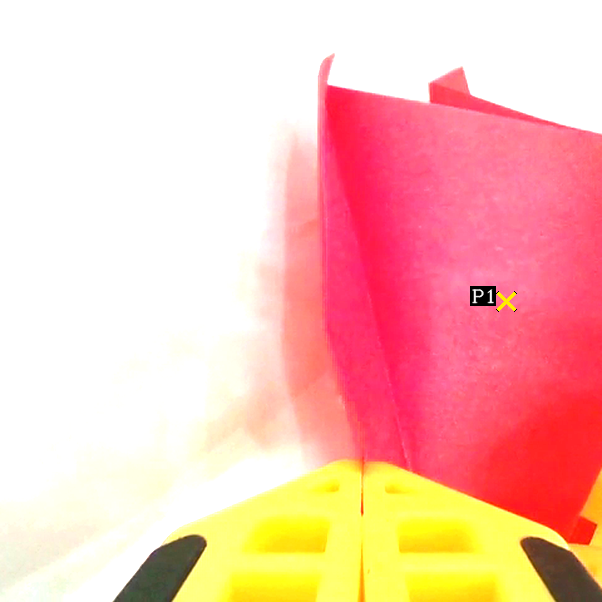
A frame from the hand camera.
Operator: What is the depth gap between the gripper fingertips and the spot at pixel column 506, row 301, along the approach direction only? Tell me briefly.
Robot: Still 3.3 cm.
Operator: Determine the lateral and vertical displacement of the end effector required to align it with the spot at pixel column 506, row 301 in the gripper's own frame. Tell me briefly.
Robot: Go 3.3 cm right and 2.3 cm up.
